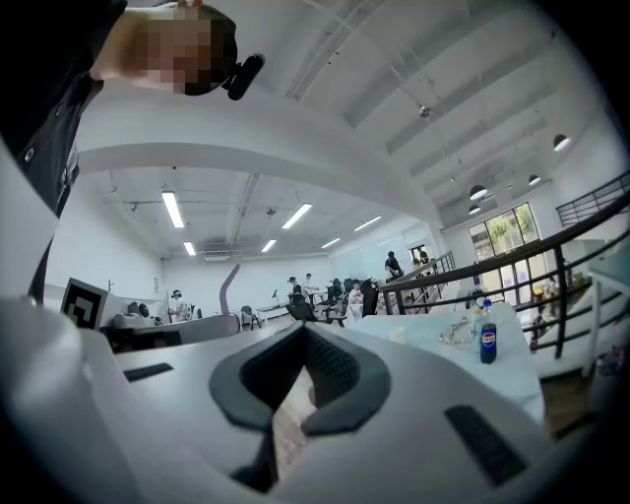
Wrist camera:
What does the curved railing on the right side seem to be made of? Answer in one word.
Metal
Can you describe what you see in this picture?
A wide fisheye view over my dark gripper jaws shows a bright white workspace with a light table, railings, several people in the background, and a person with a blurred face close by at the upper left.
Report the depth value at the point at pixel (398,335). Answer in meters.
0.68 meters
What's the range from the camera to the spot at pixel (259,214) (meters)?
4.52 meters
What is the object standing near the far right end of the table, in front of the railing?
A bottle of dark soda
